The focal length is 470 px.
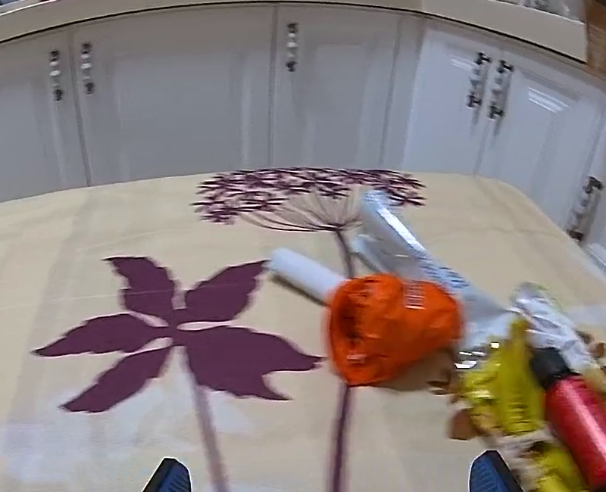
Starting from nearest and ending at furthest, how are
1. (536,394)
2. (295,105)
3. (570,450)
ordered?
1. (570,450)
2. (536,394)
3. (295,105)

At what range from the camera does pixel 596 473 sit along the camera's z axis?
0.438 ft

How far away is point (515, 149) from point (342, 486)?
78.3cm

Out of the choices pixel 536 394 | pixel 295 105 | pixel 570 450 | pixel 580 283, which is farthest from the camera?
pixel 295 105

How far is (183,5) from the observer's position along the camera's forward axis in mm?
859

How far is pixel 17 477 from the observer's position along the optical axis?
0.141 meters

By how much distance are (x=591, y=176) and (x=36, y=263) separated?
0.685 m

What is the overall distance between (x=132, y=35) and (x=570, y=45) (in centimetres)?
81.5

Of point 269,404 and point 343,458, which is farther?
point 269,404

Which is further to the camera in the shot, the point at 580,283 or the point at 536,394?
the point at 580,283

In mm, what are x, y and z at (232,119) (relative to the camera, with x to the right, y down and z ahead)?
(-162, -298, 1052)

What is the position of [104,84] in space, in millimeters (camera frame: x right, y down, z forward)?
(-427, -371, 912)

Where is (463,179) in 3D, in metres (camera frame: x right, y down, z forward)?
(0.136, -0.061, 0.381)

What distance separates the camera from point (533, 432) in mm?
163

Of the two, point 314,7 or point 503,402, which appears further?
point 314,7

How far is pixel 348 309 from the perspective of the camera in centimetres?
18.6

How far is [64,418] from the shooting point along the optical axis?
16.7 cm

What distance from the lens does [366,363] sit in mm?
186

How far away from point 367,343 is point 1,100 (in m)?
1.032

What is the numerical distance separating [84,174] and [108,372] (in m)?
0.946

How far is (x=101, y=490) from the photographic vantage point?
141 mm

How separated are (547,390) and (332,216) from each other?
181 mm

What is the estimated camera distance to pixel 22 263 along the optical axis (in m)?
0.263
